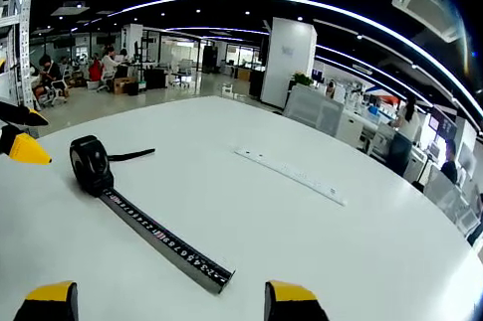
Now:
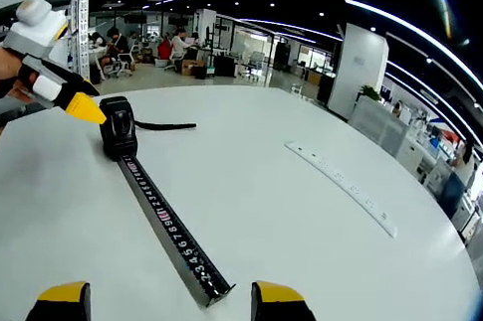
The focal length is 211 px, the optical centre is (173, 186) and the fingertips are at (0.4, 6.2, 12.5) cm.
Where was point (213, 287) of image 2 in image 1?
[219, 277]
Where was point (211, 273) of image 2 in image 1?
[213, 268]
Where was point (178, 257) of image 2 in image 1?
[184, 264]
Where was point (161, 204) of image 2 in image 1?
[154, 226]
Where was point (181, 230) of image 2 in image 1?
[178, 242]
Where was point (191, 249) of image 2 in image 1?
[192, 255]
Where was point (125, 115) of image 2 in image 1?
[101, 154]
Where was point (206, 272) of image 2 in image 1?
[210, 268]
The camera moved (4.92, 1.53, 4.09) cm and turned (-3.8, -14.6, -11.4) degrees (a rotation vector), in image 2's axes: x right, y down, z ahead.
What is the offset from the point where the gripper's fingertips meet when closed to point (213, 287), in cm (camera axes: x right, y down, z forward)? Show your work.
Same point in image 1: (219, 277)
Lens distortion: large, but it mostly cancels out here
With the camera's turn undone = (219, 277) rotated by (3.8, 14.6, 11.4) degrees = (258, 281)
Parallax in x = 258 - 213 = 45 px
Pixels from centre = 258 - 173 = 85 px
Depth = (focal length * move right - pixels from centre * move ahead) / parallax = (211 * 4.92 - 85 * 4.09) / 45 = (1038.12 - 347.65) / 45 = 690.47 / 45 = 15.3 cm
Right of the camera ~ 3.2 cm
Down from the camera ~ 8.1 cm
Offset = (right, down, depth) - fingertips = (3.2, 8.1, 15.3) - (0.4, 6.2, 12.5) = (2.8, 1.9, 2.8) cm
Would closing now pinch that exact spot? no
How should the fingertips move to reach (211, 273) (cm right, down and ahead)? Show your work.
Same point in image 1: (213, 268)
Lens distortion: small
With the camera's turn undone = (213, 268) rotated by (3.8, 14.6, 11.4) degrees = (253, 270)
Parallax in x = 253 - 211 = 42 px
Pixels from centre = 253 - 173 = 80 px
Depth = (focal length * move right - pixels from centre * move ahead) / parallax = (211 * 4.92 - 80 * 4.09) / 42 = (1038.12 - 327.2) / 42 = 710.92 / 42 = 16.9 cm
Right of the camera ~ 3.3 cm
Down from the camera ~ 7.6 cm
Offset = (right, down, depth) - fingertips = (3.3, 7.6, 16.9) - (0.4, 6.2, 12.5) = (2.9, 1.4, 4.4) cm
Would closing now pinch that exact spot? no
